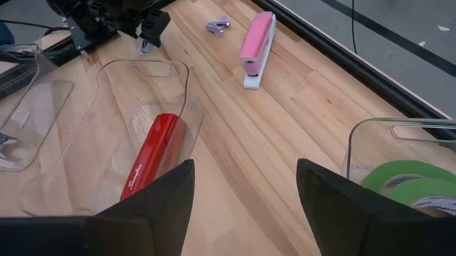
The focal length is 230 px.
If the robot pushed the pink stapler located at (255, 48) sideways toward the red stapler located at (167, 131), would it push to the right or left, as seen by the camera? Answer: Left.
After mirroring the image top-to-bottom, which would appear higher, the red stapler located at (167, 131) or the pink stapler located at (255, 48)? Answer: The red stapler.
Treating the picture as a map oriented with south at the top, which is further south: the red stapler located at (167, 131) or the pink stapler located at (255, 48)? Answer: The pink stapler.
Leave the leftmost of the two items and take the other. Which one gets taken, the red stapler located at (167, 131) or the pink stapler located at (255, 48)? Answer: The pink stapler.
